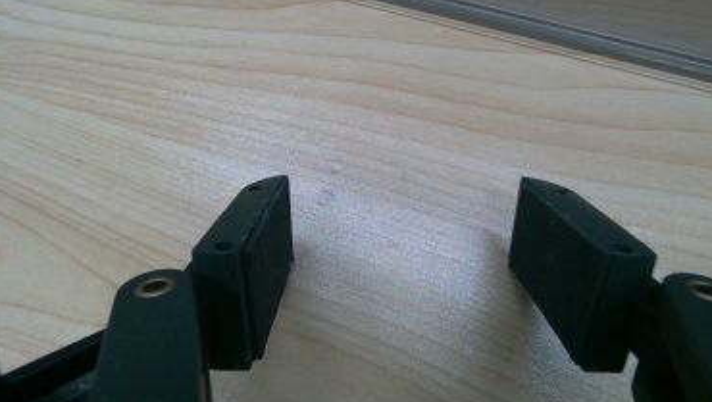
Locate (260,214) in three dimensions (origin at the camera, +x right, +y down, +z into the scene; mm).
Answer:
(-18, 2, 78)

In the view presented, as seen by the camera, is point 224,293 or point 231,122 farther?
point 231,122

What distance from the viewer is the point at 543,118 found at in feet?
0.43

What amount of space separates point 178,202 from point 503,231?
9.2 cm

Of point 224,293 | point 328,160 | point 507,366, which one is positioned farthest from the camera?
point 328,160

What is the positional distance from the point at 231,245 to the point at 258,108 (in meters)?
0.08

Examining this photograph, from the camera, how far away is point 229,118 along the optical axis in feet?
0.44

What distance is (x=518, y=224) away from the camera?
91 millimetres

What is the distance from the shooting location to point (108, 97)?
13.9 cm

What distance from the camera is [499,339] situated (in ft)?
0.33

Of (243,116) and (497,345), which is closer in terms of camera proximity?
(497,345)

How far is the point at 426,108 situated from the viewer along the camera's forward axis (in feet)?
0.44

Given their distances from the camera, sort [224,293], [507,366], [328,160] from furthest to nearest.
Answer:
[328,160]
[507,366]
[224,293]

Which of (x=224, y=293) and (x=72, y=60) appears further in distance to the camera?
(x=72, y=60)

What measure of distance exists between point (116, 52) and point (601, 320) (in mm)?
165

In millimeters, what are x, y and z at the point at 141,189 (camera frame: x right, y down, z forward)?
(-62, -3, 123)

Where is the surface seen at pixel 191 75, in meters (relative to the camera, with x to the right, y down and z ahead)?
(-0.056, -0.042, 0.142)

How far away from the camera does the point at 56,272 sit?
112 millimetres

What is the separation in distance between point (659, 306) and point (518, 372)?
4.6 cm

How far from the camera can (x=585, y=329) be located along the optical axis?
0.07m

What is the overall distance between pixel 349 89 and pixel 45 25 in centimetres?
11.7

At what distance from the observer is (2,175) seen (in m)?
0.13
